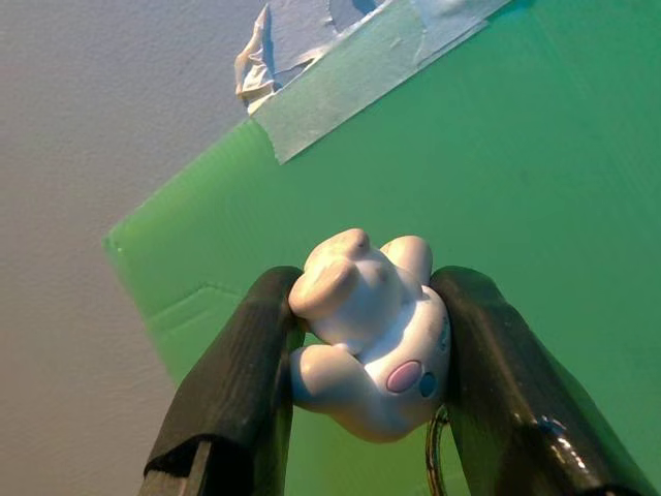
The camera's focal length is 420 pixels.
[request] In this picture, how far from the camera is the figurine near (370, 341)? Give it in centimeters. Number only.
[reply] 7.6
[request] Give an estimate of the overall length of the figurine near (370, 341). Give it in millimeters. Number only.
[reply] 38
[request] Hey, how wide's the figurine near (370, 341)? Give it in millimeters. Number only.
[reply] 25
